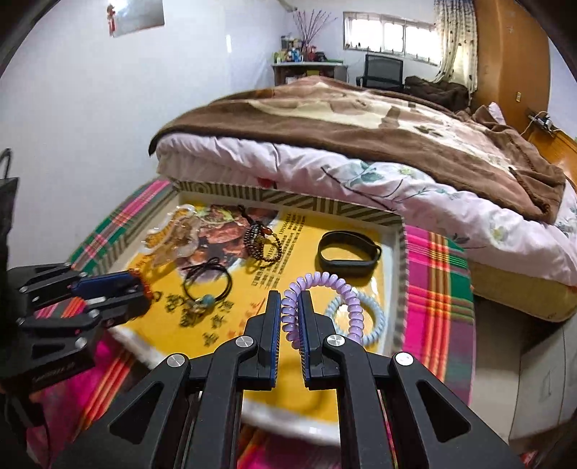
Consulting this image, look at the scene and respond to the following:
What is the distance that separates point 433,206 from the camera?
392 mm

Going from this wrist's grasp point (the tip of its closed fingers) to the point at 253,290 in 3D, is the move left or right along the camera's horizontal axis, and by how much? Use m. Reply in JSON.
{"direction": "left", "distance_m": 0.033}

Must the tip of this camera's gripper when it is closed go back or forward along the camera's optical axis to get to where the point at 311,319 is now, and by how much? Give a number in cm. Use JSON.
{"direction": "back", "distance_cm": 3.8}

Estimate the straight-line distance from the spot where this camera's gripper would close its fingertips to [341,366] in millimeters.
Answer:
67

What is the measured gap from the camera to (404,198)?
420mm

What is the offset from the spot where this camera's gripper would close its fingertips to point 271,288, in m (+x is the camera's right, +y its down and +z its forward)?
(-0.016, 0.008, 0.080)

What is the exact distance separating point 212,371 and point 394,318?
0.159 metres

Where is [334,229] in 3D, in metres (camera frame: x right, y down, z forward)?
(0.056, -0.014, 0.259)

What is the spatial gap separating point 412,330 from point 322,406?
0.106 metres

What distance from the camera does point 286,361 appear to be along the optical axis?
162 millimetres

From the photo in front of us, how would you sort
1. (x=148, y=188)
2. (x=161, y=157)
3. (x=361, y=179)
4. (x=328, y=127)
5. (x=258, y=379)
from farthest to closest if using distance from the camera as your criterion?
(x=161, y=157)
(x=328, y=127)
(x=361, y=179)
(x=148, y=188)
(x=258, y=379)

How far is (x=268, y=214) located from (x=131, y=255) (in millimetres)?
200

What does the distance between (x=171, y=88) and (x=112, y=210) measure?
906 mm

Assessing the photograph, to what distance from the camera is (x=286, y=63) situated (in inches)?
72.31

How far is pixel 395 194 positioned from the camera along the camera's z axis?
428 mm

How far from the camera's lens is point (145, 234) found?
271mm

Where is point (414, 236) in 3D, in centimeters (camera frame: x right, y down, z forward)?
(16.3, -0.8, 25.0)

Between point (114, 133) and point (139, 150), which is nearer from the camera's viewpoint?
point (114, 133)

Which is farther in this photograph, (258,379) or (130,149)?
(130,149)

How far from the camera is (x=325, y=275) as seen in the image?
13.4 centimetres

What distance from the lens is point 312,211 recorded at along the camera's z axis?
10.56 inches

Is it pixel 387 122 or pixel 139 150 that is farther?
pixel 139 150

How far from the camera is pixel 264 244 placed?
25.0 centimetres

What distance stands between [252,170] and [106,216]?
112.9 cm

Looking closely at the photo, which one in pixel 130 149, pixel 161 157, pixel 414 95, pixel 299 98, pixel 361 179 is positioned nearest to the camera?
pixel 361 179

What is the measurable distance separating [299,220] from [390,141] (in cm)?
51.8

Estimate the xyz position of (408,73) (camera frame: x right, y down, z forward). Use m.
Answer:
(1.303, -1.809, 1.589)
